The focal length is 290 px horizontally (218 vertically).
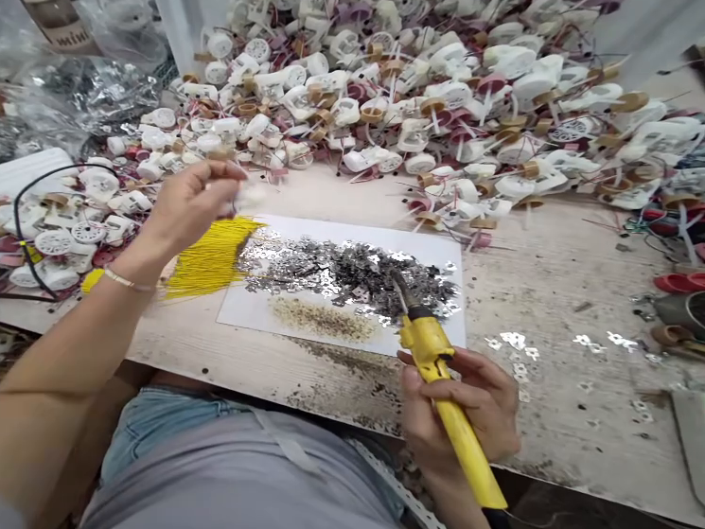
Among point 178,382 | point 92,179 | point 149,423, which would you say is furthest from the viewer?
point 178,382

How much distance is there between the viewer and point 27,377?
17.5 cm

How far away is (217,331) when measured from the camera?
0.339 m

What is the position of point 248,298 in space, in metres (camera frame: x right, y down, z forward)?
(-0.129, 0.059, 0.362)

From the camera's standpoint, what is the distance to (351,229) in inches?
16.91

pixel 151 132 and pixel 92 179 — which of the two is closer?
pixel 92 179

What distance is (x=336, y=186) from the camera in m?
0.453

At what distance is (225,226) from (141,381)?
36.7 centimetres

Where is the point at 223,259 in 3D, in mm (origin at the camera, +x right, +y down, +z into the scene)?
(-166, -6, 363)

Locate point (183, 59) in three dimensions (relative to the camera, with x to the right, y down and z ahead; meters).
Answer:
(-0.240, -0.410, 0.353)

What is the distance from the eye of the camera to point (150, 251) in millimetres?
202

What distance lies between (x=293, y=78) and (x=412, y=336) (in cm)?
46.2

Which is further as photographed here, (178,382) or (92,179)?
(178,382)

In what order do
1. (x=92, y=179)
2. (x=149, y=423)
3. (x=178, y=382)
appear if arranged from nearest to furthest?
(x=92, y=179)
(x=149, y=423)
(x=178, y=382)

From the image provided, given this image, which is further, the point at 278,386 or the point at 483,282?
the point at 483,282

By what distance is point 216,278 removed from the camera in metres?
0.358

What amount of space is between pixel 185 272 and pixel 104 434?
0.347m

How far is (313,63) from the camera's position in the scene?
398 mm

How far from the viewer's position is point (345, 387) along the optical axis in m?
0.351

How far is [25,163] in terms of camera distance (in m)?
0.310

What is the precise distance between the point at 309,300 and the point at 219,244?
153 millimetres

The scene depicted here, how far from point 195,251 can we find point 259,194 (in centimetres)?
14.9

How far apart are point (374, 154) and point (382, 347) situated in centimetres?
33.3
